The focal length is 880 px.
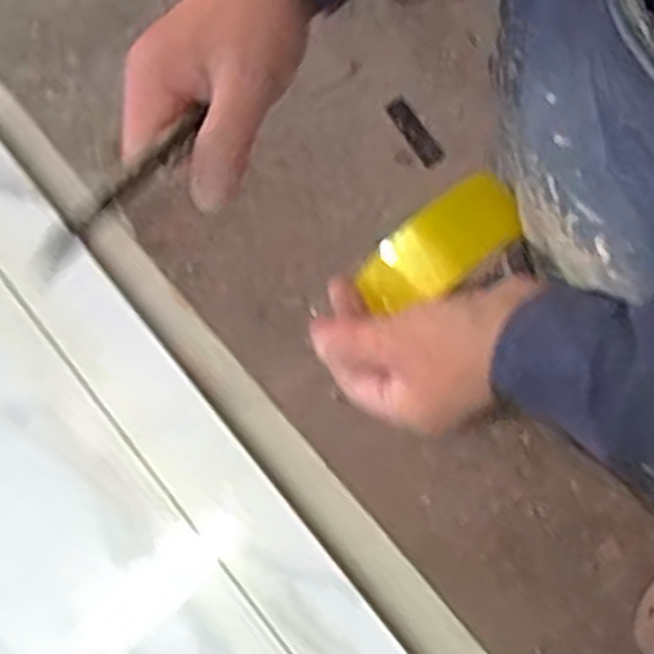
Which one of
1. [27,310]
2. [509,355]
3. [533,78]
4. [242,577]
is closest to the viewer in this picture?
[533,78]

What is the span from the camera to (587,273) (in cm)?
41.4

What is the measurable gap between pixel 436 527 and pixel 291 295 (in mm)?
463

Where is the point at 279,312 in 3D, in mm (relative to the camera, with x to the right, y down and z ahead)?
(-78, -25, 1514)

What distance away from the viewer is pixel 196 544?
18.67 inches

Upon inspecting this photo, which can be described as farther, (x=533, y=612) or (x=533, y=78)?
(x=533, y=612)

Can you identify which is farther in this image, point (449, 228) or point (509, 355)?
point (449, 228)

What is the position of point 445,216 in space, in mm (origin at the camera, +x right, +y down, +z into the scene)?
(69, -64, 503)

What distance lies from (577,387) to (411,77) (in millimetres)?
1245

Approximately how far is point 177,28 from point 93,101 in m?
1.201

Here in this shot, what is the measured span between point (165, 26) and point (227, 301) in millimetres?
1070

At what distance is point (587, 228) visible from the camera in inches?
15.34

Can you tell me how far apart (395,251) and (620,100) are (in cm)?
25.1

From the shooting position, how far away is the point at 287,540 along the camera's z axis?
1.545 feet

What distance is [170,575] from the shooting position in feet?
1.547

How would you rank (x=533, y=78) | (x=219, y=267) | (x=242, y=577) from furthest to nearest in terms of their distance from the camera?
1. (x=219, y=267)
2. (x=242, y=577)
3. (x=533, y=78)

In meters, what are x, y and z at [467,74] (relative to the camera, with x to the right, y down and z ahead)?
(0.254, -0.456, 1.571)

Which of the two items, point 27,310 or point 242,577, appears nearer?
point 242,577

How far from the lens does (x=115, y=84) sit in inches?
61.86

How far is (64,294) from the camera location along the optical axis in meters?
0.524

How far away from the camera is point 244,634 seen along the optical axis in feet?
1.502

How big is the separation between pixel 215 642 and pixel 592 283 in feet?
0.863

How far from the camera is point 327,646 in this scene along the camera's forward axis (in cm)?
45.8
